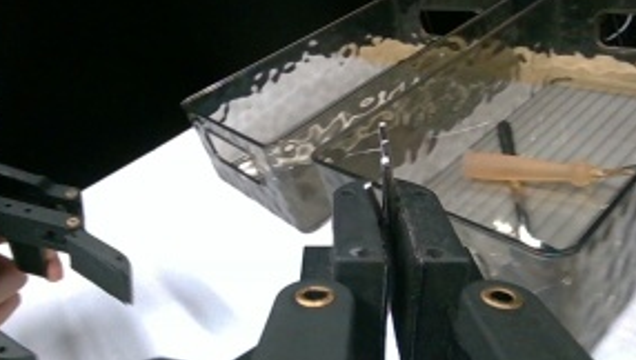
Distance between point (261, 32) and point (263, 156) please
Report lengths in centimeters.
around 88.8cm
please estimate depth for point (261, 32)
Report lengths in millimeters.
around 1135mm
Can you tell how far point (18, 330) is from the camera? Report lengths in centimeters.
around 35.8cm
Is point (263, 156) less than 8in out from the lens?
no
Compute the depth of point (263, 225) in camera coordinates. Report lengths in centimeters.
around 37.0cm
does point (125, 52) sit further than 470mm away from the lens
yes
